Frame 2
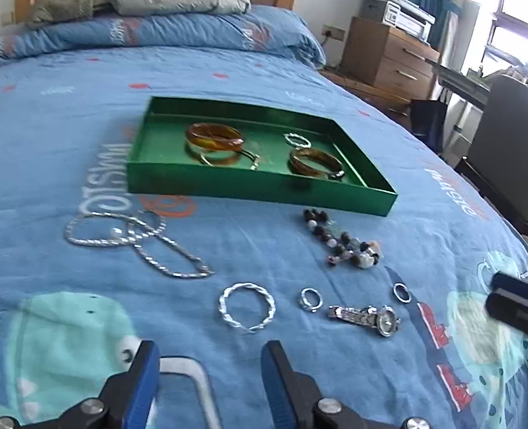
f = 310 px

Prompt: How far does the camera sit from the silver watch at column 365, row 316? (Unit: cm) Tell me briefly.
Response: Looks like 22.6 centimeters.

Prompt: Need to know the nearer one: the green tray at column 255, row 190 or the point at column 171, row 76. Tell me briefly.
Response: I'd say the green tray at column 255, row 190.

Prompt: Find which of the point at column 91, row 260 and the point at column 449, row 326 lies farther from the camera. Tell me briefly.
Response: The point at column 449, row 326 is farther.

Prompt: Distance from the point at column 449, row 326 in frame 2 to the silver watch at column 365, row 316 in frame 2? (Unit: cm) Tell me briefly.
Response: Roughly 10.9 centimeters.

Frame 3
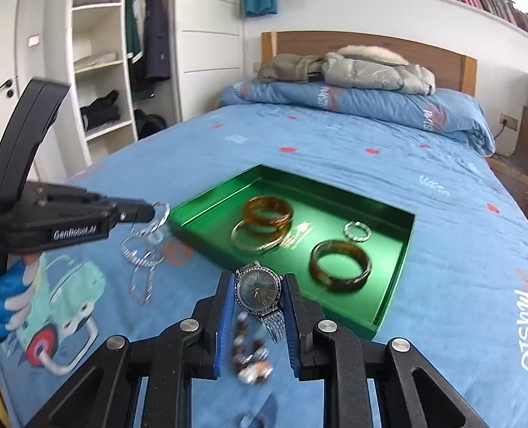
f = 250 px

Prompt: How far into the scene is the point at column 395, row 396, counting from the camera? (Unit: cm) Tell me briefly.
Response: Close to 4.4 centimeters.

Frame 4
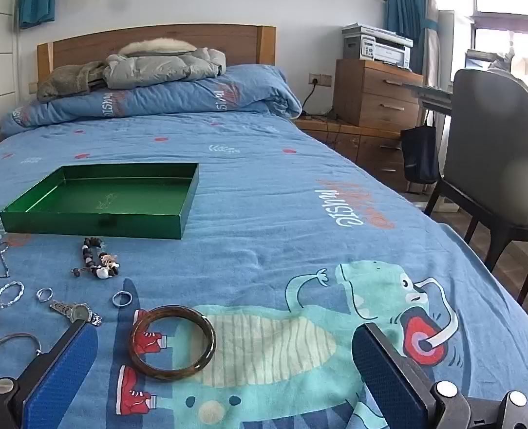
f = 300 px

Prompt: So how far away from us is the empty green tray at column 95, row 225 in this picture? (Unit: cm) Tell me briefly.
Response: Somewhere near 34.6 centimeters.

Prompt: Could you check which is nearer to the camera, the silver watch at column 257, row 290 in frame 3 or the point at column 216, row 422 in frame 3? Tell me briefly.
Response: Should be the silver watch at column 257, row 290 in frame 3.

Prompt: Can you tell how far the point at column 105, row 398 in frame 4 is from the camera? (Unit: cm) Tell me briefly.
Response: The depth is 17.1 centimeters.

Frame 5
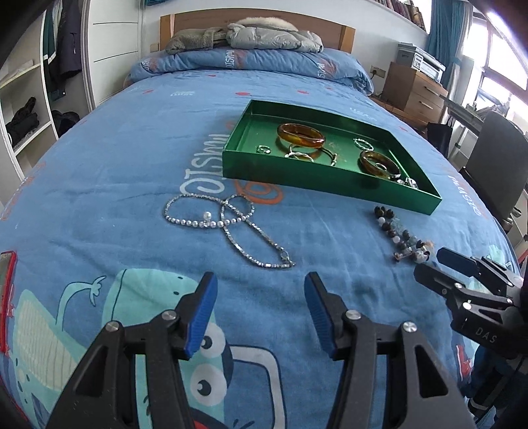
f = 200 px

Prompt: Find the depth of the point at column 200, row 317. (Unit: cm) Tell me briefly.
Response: Estimated at 8.3 centimeters.

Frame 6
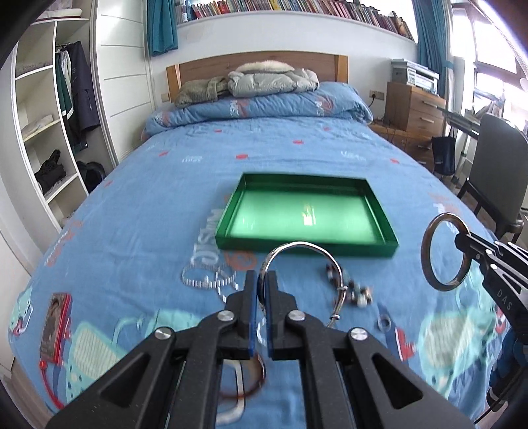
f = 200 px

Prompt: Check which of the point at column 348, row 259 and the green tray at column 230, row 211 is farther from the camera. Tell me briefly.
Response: The green tray at column 230, row 211, it's more distant.

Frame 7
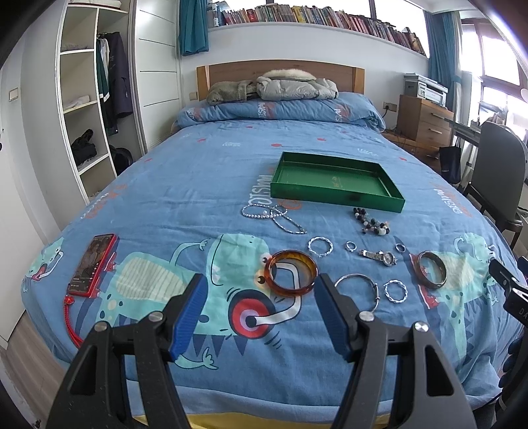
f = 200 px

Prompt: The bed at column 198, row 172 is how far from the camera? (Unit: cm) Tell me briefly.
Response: The camera is 56.6 centimeters from the bed at column 198, row 172.

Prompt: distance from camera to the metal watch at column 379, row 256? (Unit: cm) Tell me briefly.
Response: Around 27.7 centimeters.

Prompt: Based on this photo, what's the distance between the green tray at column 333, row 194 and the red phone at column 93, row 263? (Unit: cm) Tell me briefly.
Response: I'd say 50.4 centimeters.

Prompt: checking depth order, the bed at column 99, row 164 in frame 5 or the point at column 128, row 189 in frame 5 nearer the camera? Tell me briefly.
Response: It looks like the point at column 128, row 189 in frame 5 is nearer.

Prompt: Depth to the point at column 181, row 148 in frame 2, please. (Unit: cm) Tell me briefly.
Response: It's about 36.6 centimeters away.

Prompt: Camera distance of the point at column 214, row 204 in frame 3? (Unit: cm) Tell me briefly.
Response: Its depth is about 39.2 centimeters.

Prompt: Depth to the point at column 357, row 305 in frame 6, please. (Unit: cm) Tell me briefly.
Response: Maybe 23.2 centimeters.

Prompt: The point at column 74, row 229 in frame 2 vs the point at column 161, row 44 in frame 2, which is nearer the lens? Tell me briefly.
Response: Pretty sure it's the point at column 74, row 229 in frame 2.

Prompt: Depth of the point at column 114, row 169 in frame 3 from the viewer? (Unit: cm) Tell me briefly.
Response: Its depth is about 58.3 centimeters.

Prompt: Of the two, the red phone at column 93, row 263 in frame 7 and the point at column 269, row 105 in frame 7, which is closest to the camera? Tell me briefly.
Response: The red phone at column 93, row 263 in frame 7, by the look of it.

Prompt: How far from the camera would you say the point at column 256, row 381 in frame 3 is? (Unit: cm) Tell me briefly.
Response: Approximately 16.9 centimeters.

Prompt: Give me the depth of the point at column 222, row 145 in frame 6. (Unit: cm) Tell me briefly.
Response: Estimated at 74.6 centimeters.

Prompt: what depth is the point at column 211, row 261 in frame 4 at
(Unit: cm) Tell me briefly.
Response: Roughly 33.5 centimeters from the viewpoint.

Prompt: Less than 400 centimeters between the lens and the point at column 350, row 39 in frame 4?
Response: yes

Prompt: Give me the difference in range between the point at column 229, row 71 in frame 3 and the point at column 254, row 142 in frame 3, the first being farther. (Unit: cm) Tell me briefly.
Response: I'd say 99.3 centimeters.

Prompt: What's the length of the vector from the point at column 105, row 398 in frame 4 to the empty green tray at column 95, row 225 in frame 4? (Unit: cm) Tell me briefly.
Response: 24.0 centimeters or so.

